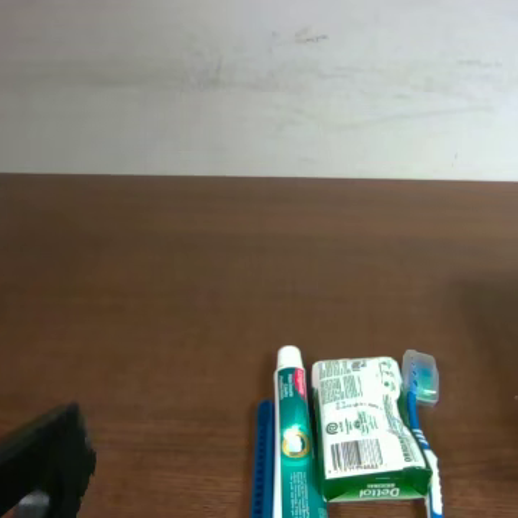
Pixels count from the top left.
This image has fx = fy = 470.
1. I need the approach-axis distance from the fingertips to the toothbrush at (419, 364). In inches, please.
~7.3 in
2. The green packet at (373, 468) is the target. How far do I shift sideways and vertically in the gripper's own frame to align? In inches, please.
1.1 in right, 4.9 in down
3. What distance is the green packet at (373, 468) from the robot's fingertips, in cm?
~15.8 cm
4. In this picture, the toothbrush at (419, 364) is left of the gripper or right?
Right
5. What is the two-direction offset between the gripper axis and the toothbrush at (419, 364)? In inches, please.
2.7 in right, 5.2 in down
